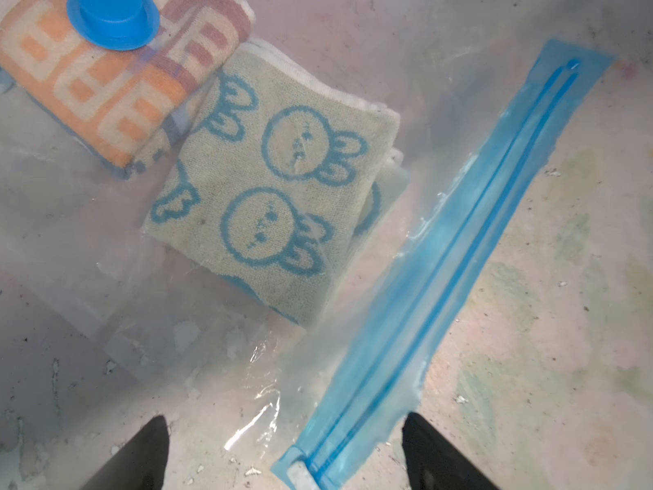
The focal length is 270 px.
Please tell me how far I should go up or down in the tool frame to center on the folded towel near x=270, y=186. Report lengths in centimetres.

4.6 up

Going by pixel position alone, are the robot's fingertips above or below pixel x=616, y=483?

Above

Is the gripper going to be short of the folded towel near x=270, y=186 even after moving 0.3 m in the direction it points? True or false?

False

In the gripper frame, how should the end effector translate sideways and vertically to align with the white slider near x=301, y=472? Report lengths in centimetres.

1.1 right / 11.1 down

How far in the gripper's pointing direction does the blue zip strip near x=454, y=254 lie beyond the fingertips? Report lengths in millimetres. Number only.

116

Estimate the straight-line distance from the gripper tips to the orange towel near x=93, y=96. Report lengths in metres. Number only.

0.215

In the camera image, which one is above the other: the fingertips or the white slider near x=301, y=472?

The fingertips

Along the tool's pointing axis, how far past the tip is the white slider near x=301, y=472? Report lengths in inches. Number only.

1.6

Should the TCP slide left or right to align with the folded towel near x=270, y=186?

left

